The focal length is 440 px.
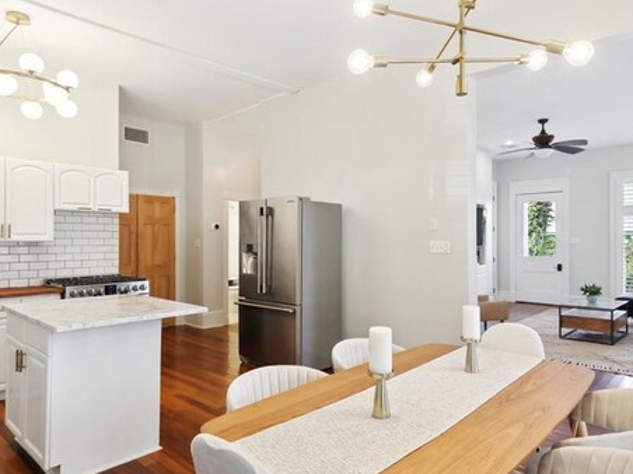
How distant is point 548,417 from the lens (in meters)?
1.49

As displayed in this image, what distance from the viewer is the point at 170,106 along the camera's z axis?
5.85 m

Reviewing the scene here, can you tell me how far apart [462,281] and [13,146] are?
4339 millimetres

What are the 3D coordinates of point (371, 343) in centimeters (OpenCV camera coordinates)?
(19, 36, 149)

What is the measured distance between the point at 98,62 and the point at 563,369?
461cm

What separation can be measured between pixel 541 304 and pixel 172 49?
25.7 ft

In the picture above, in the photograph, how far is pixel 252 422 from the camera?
148 centimetres

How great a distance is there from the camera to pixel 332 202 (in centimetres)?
482

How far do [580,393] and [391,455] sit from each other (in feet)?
3.25

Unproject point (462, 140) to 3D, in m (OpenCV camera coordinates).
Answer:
(1.27, -0.84, 3.74)

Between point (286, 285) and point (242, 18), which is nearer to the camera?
point (242, 18)

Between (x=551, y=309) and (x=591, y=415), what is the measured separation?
688 centimetres

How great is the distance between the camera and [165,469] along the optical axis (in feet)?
8.47

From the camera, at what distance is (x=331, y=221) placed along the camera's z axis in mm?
4514

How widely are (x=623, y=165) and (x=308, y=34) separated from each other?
669 centimetres

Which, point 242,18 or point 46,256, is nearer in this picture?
point 242,18

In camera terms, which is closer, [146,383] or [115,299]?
[146,383]

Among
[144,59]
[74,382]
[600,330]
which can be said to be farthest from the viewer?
[600,330]

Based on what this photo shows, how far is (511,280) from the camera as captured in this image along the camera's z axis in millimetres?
8871

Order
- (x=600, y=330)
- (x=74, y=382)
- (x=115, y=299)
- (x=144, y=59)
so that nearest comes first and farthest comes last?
1. (x=74, y=382)
2. (x=115, y=299)
3. (x=144, y=59)
4. (x=600, y=330)

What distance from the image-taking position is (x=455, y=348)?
2.45 meters

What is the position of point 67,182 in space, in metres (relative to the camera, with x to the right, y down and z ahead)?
(-2.37, -0.52, 4.35)

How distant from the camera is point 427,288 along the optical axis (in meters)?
3.98
